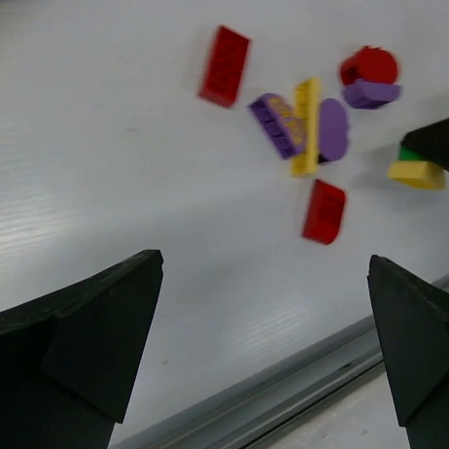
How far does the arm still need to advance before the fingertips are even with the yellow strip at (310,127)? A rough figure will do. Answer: Looks like 22 cm.
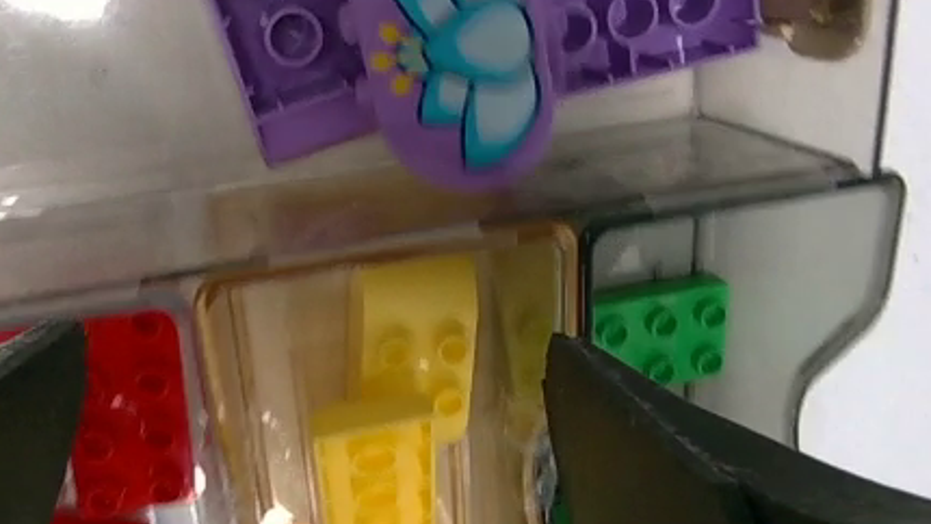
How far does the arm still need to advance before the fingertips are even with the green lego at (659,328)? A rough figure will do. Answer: Looks like 6 cm.
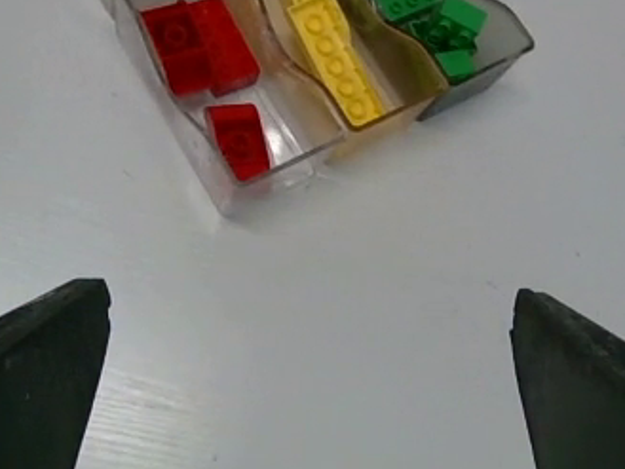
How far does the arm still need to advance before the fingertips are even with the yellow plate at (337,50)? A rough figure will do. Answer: Looks like 33 cm.
